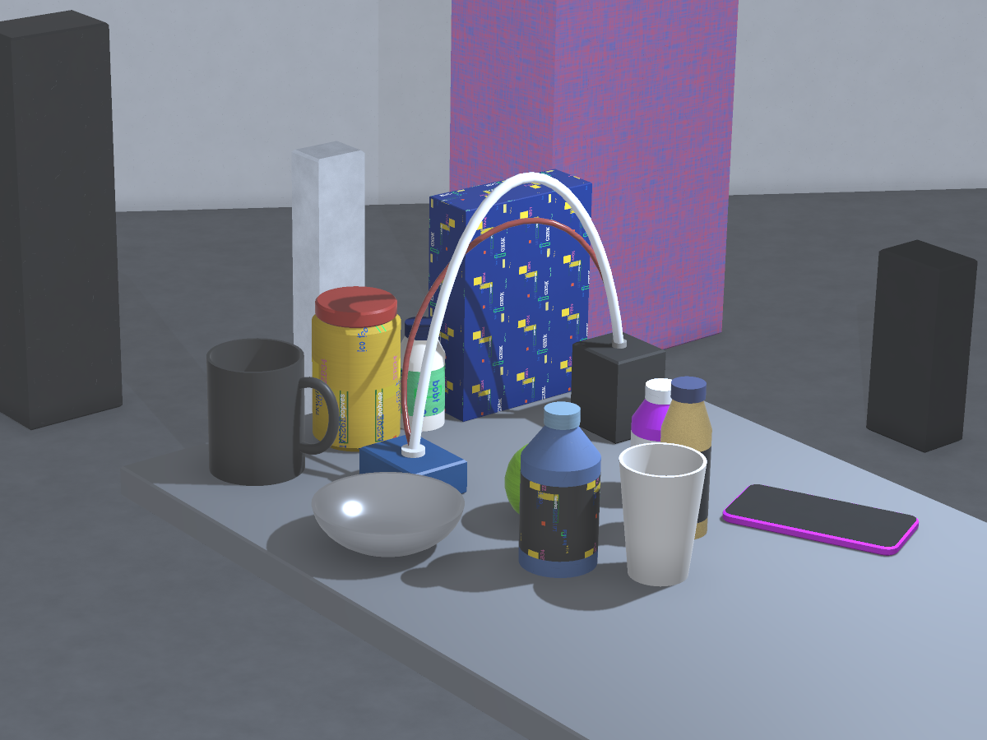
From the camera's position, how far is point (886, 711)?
2033mm

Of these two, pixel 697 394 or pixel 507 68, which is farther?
pixel 507 68

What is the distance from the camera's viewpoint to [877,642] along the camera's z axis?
7.020ft

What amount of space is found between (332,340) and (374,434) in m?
0.10

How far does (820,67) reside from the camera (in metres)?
6.01

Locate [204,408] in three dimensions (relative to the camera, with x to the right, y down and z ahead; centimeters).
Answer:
(-52.1, 6.9, 484.8)

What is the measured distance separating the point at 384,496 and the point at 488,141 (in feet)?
8.75

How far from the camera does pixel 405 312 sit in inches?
210.09

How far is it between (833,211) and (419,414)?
3.71 meters

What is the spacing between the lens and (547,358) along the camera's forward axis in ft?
8.52

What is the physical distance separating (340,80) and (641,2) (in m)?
1.18

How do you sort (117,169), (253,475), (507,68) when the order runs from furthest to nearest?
(117,169) > (507,68) > (253,475)

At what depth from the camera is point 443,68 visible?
5889 mm

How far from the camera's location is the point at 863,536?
2.31 meters

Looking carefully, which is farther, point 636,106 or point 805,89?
point 805,89

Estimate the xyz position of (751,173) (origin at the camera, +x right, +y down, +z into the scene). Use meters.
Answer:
(0.583, -0.445, 6.078)

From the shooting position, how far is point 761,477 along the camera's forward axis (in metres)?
2.44
